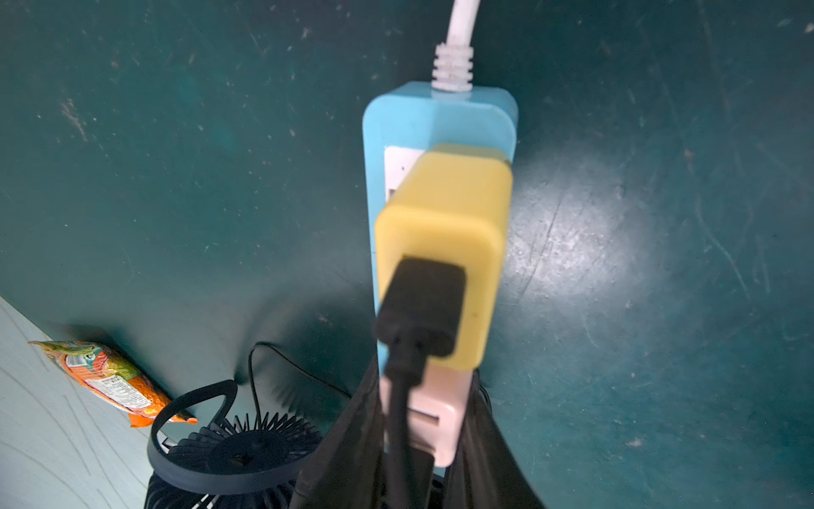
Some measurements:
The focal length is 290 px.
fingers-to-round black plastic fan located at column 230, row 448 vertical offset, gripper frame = down by 6.3 inches
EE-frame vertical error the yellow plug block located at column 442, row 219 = up by 2.6 inches
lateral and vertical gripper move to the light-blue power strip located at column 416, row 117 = right by 0.0 inches / up by 3.2 inches
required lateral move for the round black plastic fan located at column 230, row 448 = left
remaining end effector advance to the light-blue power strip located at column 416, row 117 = 1.2 inches
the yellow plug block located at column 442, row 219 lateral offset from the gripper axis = right by 0.2 inches
